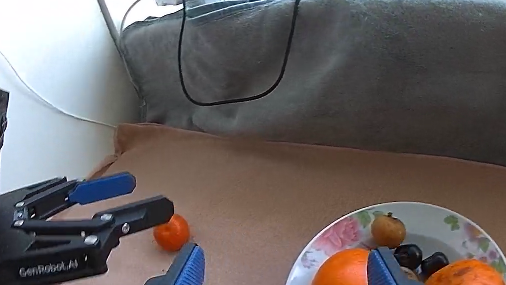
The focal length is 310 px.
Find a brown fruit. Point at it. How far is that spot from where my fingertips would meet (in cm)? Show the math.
Where the fingertips would meet: pixel (285, 256), depth ≈ 12.9 cm
Brown fruit: pixel (389, 233), depth ≈ 23.4 cm
Ahead = object depth - fingertip depth = 23.4 - 12.9 = 10.5 cm
Right of the fingertips ≈ 8.5 cm
Down from the fingertips ≈ 1.3 cm
Total distance = √(ahead² + right² + down²) = √(10.5² + 8.5² + 1.3²) = 13.6 cm
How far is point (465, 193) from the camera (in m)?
0.273
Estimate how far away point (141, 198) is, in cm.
40.6
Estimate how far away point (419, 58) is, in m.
0.242
